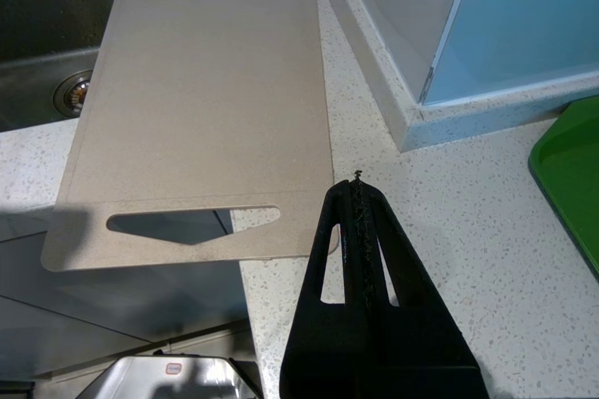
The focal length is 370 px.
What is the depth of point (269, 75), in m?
0.407
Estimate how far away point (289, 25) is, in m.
0.445
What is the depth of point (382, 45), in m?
0.362
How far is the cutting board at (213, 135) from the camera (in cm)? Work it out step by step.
True size ≈ 25.7 cm
Endpoints: (75, 135), (329, 135)
Size in pixels = 329 − 75 = 254 px
Depth = focal length × true size ÷ size in pixels = 370 × 25.7 ÷ 254 = 37.4 cm
